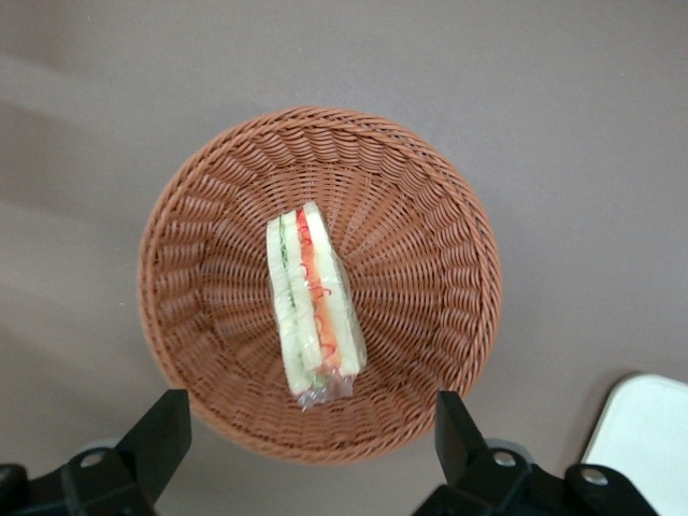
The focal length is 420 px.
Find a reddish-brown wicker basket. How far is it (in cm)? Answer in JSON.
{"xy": [406, 223], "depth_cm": 36.5}
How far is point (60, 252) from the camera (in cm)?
39.0
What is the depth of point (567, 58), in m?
0.35
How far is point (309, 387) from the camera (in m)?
0.27
